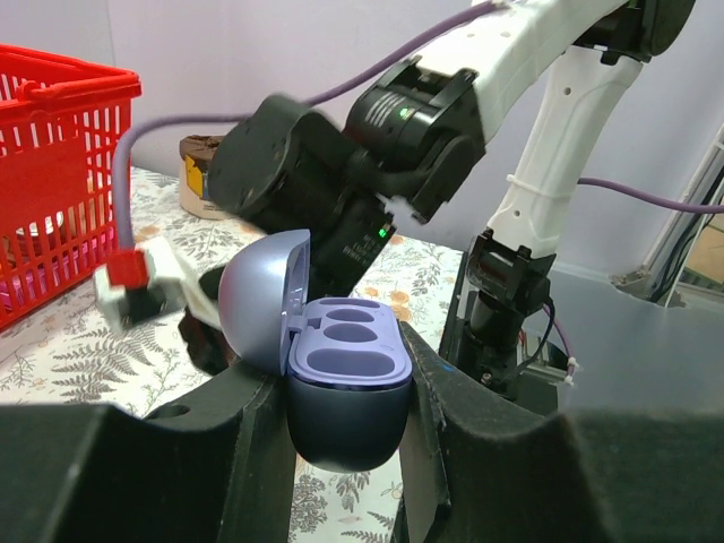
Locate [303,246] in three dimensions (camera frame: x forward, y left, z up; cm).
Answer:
(11.5, 1.3, 0.8)

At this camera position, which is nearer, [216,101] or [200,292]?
[200,292]

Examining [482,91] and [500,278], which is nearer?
[482,91]

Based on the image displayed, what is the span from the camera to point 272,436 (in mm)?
90

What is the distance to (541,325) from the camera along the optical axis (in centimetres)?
60.2

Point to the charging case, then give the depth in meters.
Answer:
(346,390), 0.086 meters

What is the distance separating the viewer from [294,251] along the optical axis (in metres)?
0.106

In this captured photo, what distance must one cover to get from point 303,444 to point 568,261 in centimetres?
79.2

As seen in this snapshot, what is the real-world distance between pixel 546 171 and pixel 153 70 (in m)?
0.764

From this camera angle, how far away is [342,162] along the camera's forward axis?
24.1 centimetres

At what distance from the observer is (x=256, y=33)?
2.460ft

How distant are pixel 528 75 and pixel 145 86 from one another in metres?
0.805

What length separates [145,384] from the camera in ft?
1.437

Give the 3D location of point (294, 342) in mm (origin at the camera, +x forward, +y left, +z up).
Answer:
(105, 14, -16)

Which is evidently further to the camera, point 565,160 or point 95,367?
point 95,367

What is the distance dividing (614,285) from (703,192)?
0.184 meters

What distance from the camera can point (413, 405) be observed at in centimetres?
9.7

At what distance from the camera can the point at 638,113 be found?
0.644m
